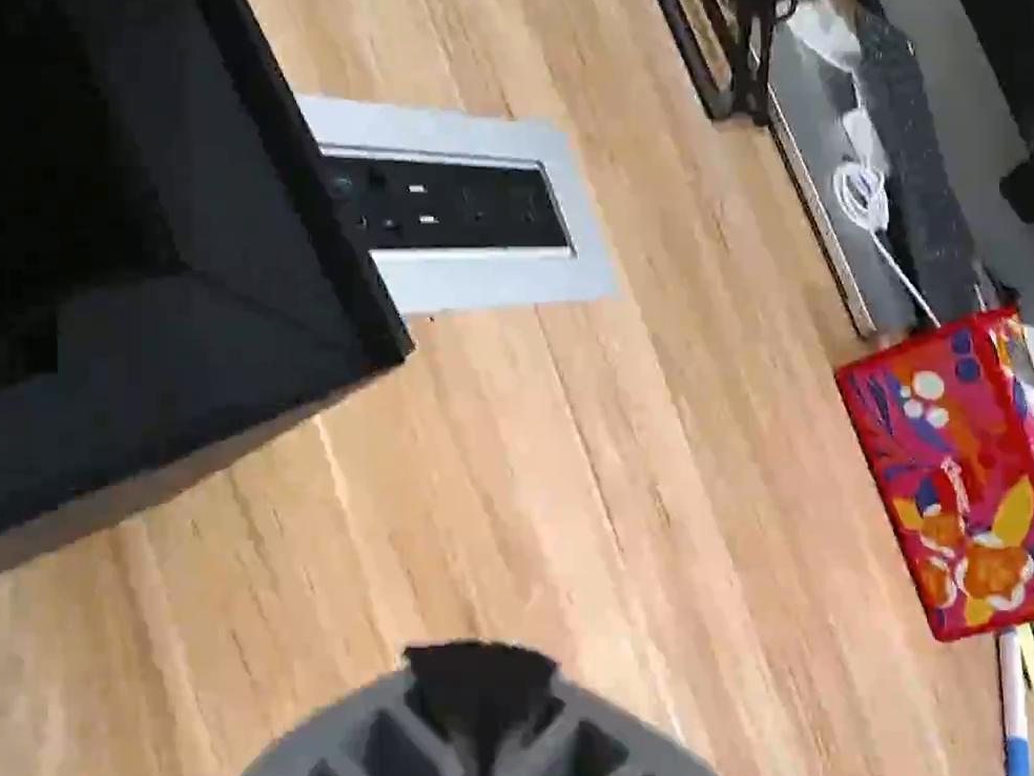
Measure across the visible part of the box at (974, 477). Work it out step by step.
Real size ~ 22.3 cm
Endpoints: (919, 336), (1031, 619)
Size in the image = sqrt((1031 - 919)**2 + (619 - 336)**2) = 304 px
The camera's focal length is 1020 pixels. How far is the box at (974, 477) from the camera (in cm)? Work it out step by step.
Distance = focal length * real size / size in the image = 1020 * 22.3 / 304 = 74.8 cm
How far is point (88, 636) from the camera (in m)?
0.35
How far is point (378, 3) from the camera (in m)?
0.57
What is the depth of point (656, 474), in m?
0.60
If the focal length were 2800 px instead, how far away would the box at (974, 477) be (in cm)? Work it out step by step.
Distance = focal length * real size / size in the image = 2800 * 22.3 / 304 = 205.4 cm
